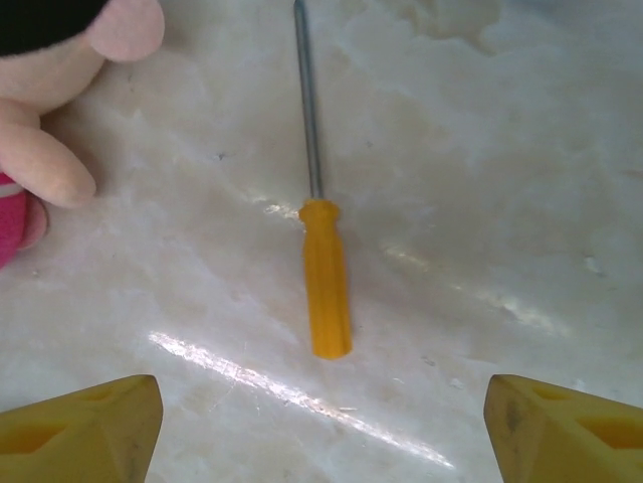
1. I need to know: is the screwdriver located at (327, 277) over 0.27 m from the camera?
No.
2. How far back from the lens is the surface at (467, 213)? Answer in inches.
7.1
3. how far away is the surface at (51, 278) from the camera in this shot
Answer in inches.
7.7
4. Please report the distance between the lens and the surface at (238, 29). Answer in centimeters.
18.7
